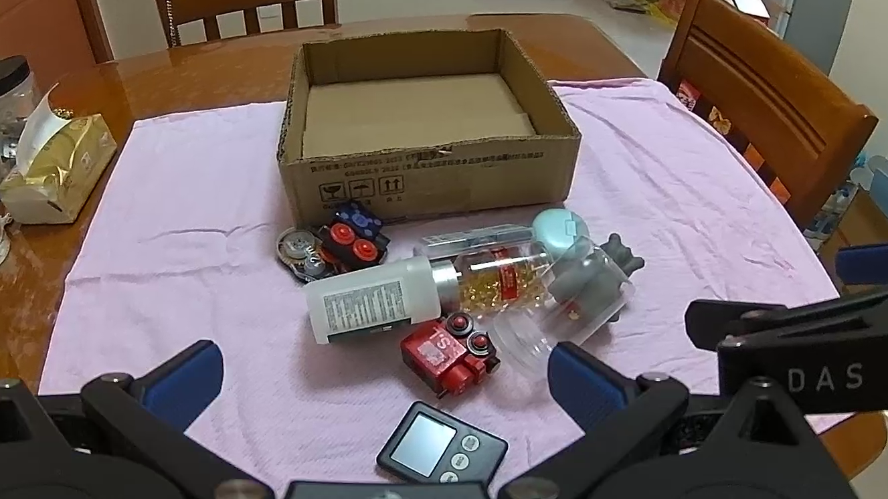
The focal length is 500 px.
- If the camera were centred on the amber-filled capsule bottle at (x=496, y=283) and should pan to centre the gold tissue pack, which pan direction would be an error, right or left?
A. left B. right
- B.
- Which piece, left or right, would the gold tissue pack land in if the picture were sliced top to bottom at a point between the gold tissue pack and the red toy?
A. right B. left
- B.
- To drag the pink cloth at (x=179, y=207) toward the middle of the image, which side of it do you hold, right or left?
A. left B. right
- B.
